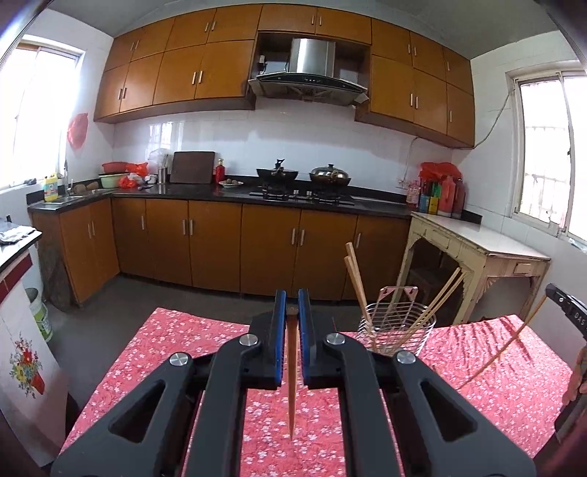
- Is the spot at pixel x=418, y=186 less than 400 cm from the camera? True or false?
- True
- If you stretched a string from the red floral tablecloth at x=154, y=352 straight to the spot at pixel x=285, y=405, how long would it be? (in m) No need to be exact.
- About 0.27 m apart.
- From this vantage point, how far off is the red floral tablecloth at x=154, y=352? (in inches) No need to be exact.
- Looks like 13 in.
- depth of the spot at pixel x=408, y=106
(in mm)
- About 1375 mm.
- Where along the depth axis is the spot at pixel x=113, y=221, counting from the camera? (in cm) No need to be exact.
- Its depth is about 141 cm.
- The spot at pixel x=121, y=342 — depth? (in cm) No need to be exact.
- Looks like 92 cm.
